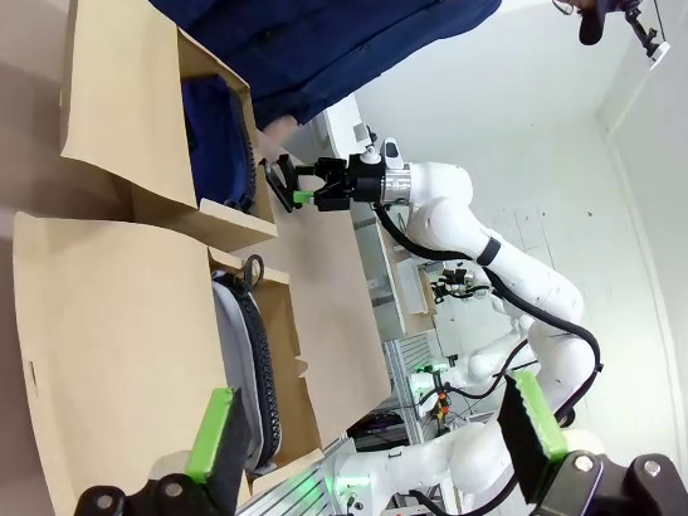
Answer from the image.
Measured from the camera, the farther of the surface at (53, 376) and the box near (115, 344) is the box near (115, 344).
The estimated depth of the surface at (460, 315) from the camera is 10.9 feet.
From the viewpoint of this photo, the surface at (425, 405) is 7.2 feet away.
